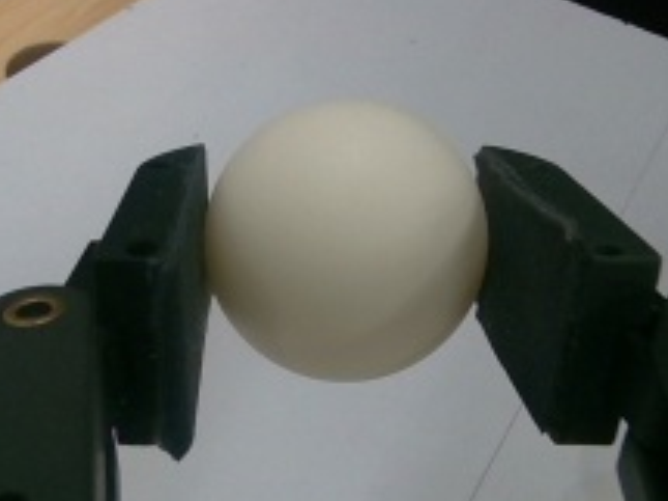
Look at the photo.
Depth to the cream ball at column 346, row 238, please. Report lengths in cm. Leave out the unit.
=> 9.7
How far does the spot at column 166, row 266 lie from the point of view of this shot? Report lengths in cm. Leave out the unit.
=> 8.0
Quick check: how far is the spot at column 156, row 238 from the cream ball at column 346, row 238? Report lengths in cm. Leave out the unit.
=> 2.7
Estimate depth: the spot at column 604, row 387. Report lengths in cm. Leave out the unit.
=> 8.7
